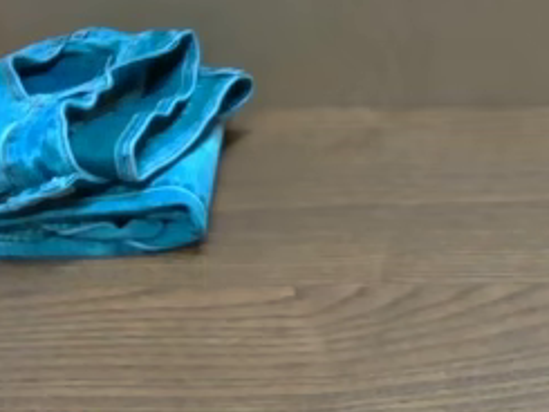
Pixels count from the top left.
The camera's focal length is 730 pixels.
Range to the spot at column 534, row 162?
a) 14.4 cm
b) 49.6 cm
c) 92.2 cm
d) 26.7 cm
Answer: b
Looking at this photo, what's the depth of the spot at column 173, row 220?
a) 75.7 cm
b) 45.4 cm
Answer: b
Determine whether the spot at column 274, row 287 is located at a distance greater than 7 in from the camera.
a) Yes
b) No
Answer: a
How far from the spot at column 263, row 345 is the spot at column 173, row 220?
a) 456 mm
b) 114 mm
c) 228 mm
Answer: b
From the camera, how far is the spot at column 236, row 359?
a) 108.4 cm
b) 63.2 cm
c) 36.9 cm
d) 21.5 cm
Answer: c
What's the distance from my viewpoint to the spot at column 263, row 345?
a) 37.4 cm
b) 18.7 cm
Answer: a
